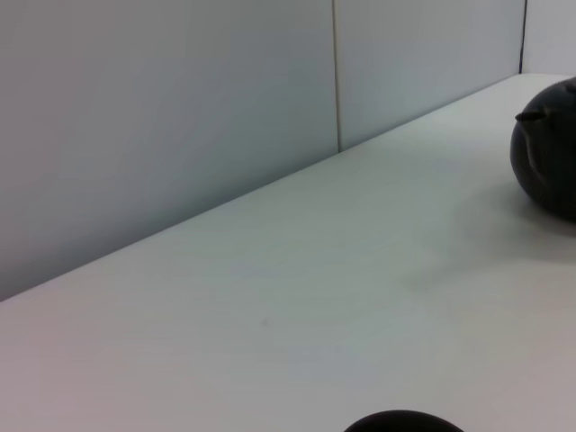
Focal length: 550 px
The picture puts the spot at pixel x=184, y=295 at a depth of 34.1 cm.
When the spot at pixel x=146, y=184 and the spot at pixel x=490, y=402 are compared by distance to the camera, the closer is the spot at pixel x=490, y=402.
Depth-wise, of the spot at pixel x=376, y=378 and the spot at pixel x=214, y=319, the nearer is the spot at pixel x=376, y=378.
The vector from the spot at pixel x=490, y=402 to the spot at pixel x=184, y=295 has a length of 18.5 cm.
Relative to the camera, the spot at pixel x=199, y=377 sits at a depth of 27.0 cm.
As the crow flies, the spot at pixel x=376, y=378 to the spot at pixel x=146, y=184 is 24.5 cm.
